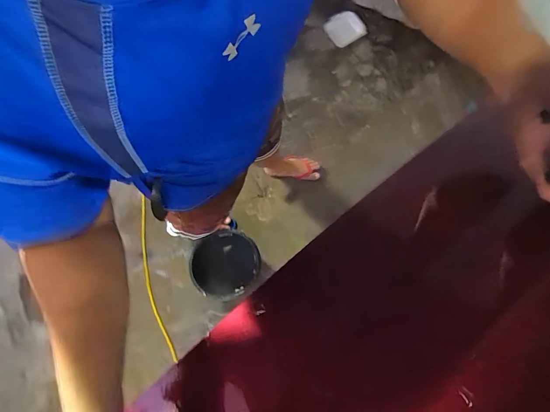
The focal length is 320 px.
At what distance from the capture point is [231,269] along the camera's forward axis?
1407 mm

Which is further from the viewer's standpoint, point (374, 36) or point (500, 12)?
point (374, 36)

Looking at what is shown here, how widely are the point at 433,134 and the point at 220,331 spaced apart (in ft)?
5.00

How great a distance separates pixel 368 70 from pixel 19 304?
1869 millimetres

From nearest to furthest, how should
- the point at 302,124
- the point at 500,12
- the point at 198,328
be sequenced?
the point at 500,12 < the point at 198,328 < the point at 302,124

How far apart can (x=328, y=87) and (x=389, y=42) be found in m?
0.43

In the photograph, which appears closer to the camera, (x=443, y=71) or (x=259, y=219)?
(x=259, y=219)

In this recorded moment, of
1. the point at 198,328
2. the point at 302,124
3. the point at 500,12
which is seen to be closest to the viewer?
the point at 500,12

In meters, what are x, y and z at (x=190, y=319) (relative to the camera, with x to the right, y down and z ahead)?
(-0.358, 0.480, 1.354)

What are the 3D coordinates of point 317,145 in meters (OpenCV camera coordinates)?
(0.203, -0.289, 1.538)

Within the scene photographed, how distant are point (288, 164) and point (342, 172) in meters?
0.27

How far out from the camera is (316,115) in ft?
5.11

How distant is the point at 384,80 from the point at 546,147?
1.50m

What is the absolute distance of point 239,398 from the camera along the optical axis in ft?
1.15

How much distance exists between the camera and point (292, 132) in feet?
5.03

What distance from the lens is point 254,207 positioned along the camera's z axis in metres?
1.46

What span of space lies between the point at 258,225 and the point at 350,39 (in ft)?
3.32

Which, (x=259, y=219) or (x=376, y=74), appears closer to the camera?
(x=259, y=219)

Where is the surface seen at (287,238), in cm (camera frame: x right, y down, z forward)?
(5.5, 15.1, 146.4)

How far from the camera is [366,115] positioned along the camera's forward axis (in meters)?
1.58

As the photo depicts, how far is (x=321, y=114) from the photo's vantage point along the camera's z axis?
156.2 cm

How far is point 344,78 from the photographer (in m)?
1.59

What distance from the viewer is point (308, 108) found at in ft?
5.11
